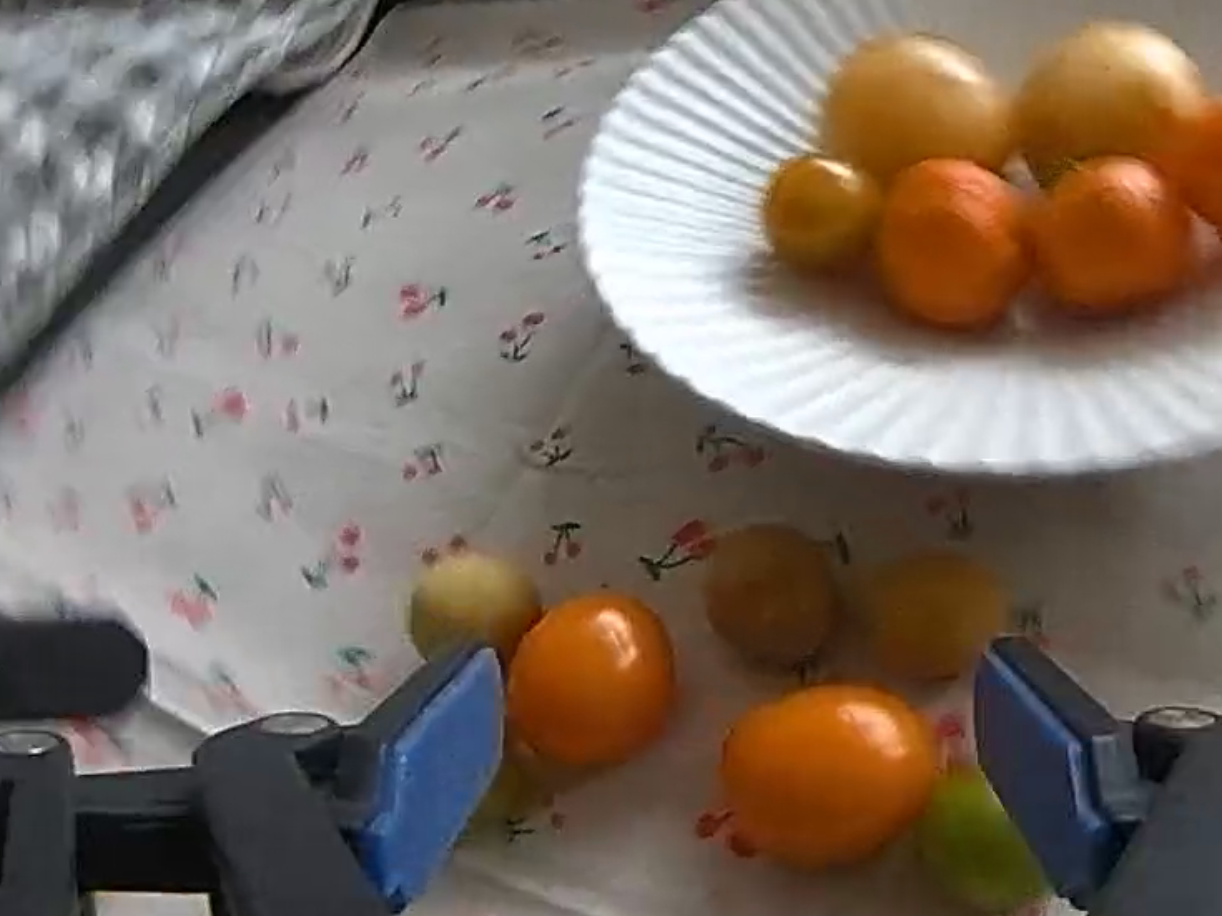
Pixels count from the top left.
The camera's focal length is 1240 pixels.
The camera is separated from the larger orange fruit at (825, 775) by 0.203 m.
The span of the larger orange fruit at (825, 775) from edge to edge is 0.038 m.
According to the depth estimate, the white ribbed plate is 0.263 m from the camera.
